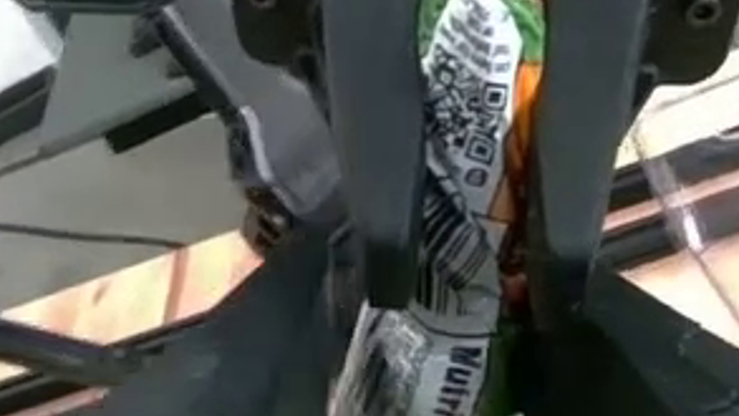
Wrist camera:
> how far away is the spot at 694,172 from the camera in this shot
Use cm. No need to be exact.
Maybe 55 centimeters.
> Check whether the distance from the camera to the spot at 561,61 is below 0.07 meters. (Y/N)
N.
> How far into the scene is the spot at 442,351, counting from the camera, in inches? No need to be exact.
Its depth is about 4 inches.
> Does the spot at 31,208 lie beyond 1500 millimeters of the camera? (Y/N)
Y.
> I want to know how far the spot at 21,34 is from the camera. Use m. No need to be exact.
Its depth is about 3.38 meters.
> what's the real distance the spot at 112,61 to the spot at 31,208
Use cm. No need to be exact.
About 203 centimeters, straight-line.
